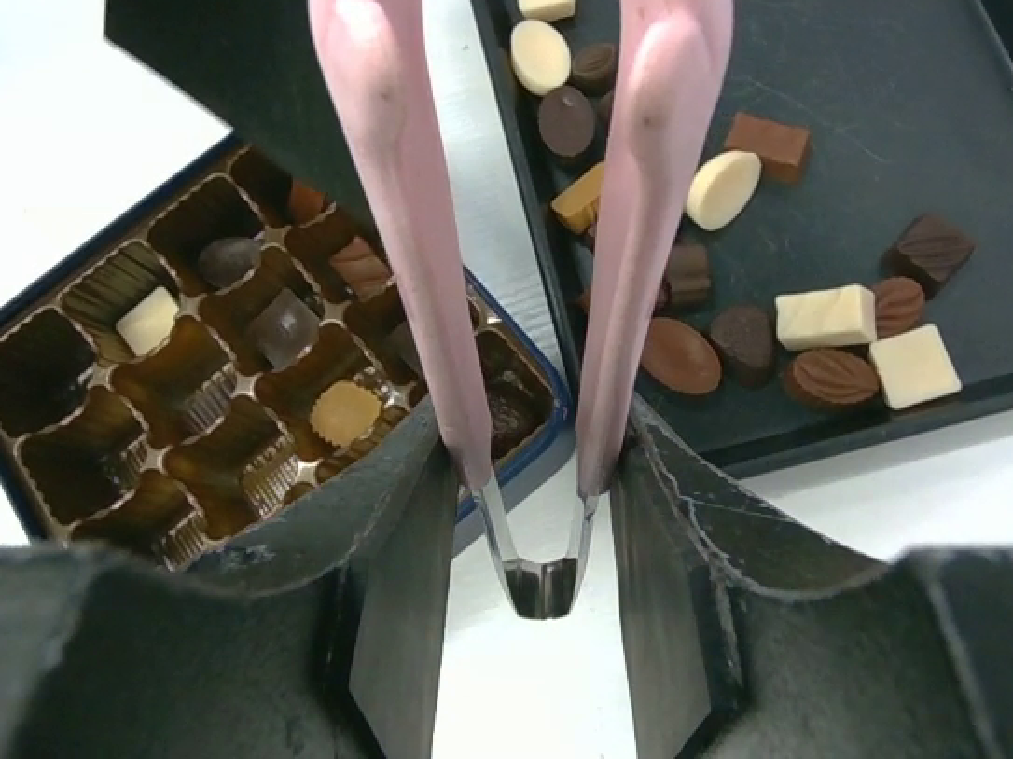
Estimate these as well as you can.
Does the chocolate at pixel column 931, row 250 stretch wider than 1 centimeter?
yes
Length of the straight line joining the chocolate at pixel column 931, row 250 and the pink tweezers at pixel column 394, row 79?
30.3 centimeters
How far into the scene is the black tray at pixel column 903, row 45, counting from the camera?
36.7 centimeters
